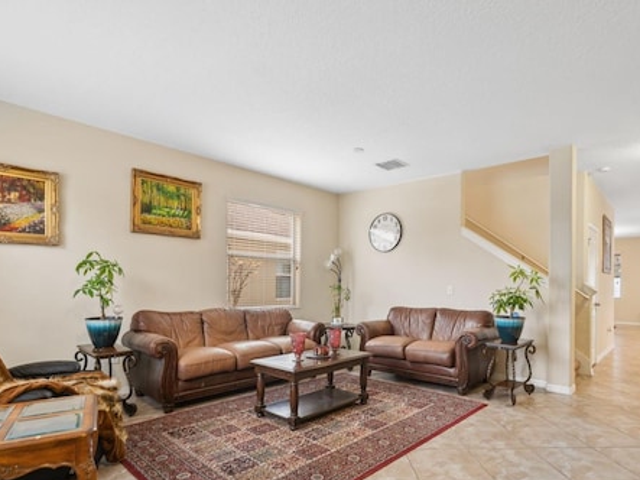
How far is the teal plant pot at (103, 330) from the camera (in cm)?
341.0
